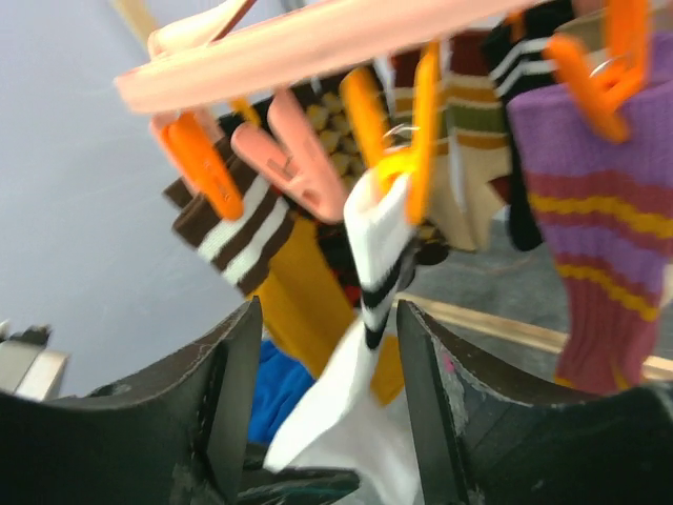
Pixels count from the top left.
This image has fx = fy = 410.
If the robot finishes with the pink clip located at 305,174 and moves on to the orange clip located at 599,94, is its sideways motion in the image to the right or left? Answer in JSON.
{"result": "right"}
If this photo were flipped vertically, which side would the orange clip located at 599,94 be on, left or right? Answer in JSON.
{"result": "right"}
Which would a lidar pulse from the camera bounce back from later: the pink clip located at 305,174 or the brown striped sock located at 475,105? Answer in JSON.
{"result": "the brown striped sock"}
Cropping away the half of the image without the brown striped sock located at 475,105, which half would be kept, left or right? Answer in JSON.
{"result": "right"}
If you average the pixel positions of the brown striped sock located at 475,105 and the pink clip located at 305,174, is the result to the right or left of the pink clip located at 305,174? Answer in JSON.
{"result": "right"}
